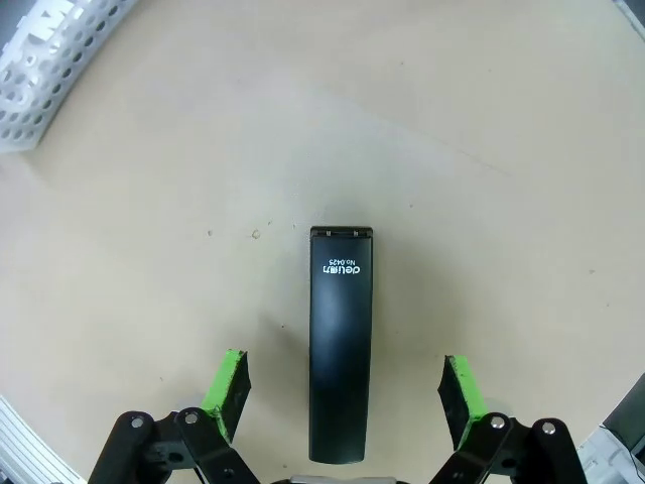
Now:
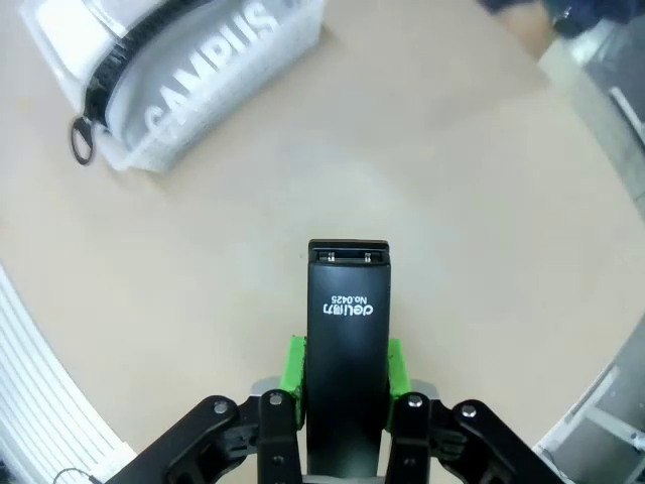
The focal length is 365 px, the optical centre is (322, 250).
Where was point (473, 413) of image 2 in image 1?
on the gripper
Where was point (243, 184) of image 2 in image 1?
[120, 140]
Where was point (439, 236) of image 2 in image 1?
[424, 177]
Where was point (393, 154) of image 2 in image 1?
[334, 55]
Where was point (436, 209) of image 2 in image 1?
[415, 133]
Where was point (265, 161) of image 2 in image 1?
[144, 102]
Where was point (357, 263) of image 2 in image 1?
moved
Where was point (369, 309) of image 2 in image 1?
moved
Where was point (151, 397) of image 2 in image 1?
[83, 424]
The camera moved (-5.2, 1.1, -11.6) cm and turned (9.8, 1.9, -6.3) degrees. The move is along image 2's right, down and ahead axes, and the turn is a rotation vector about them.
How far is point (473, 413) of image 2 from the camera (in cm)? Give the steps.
Match in image 1: it moves with the camera, so can't triangulate
Depth by eye ~ 9.4 cm
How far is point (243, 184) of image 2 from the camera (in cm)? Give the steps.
Match in image 1: (120, 140)
Lens distortion: too large to triangulate
Depth by eye ~ 30.9 cm
